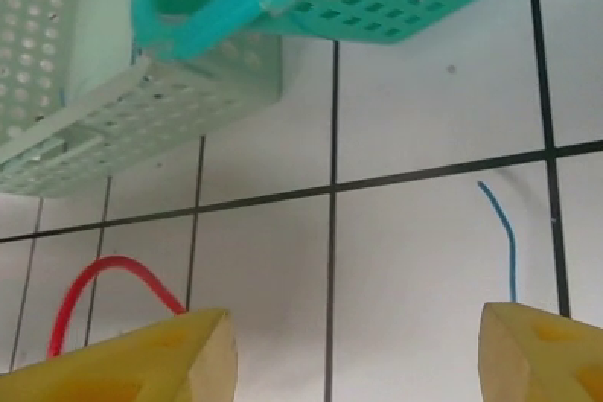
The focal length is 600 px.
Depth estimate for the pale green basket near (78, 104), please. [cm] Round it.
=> 27cm
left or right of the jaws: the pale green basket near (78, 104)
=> left
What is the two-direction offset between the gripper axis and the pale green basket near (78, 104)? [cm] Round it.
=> 12cm left and 4cm down
